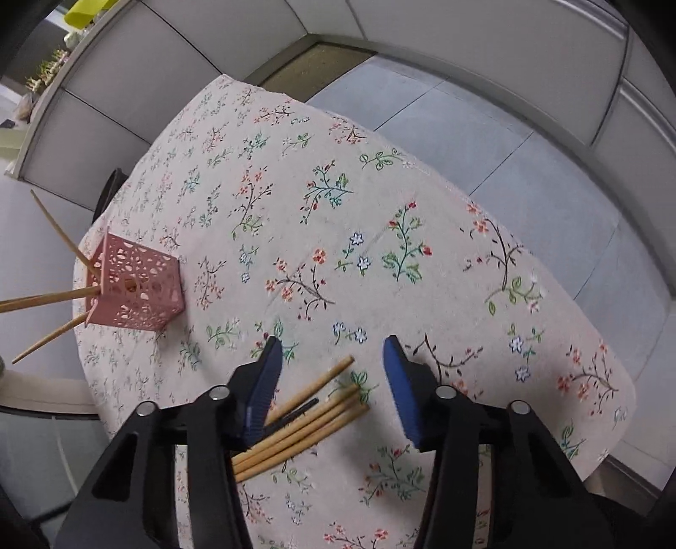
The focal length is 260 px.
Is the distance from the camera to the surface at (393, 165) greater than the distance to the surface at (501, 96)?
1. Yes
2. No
2
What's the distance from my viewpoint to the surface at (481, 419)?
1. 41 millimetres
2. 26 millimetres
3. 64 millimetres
3
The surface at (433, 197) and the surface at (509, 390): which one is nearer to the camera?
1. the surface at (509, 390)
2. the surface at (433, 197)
1
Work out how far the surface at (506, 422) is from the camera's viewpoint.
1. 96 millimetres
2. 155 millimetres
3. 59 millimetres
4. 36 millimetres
3
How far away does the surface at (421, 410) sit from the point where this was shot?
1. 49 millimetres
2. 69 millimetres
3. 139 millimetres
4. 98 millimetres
2
